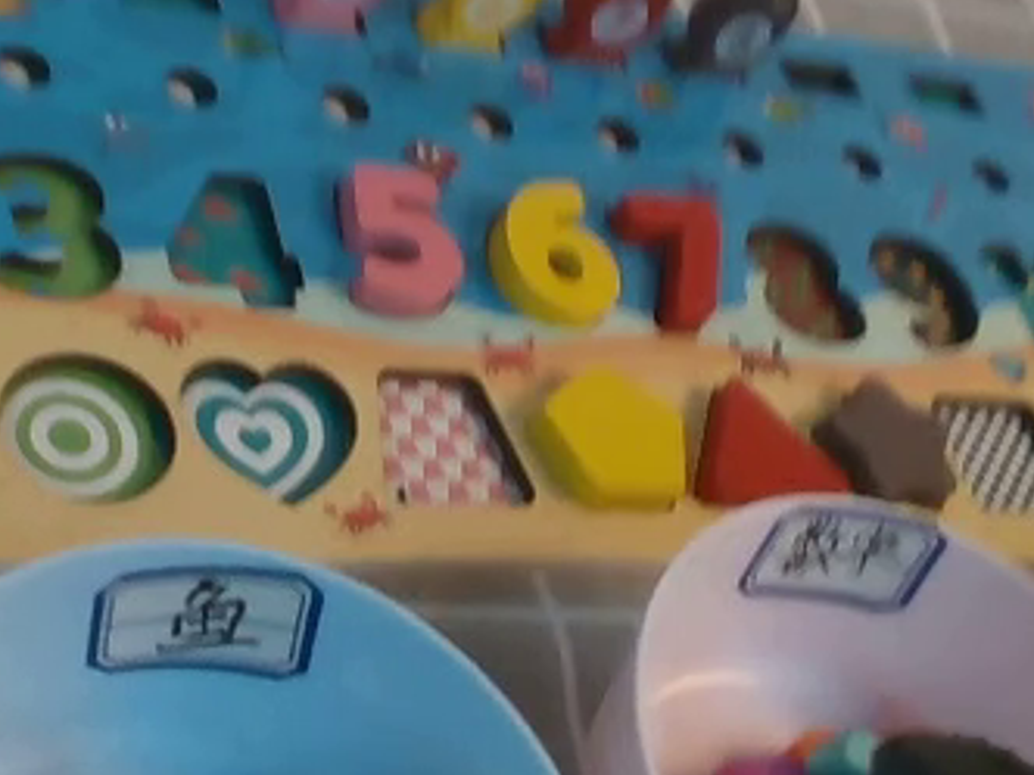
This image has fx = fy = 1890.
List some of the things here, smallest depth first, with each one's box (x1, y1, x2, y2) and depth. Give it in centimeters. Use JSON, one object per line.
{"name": "yellow pentagon block", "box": [529, 367, 685, 507], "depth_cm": 40.0}
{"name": "red number seven", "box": [339, 162, 464, 317], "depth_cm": 41.0}
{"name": "red triangle block", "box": [695, 380, 850, 507], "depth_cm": 41.8}
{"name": "yellow number six", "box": [486, 181, 620, 327], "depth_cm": 42.9}
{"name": "red number seven", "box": [607, 193, 723, 333], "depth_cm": 45.1}

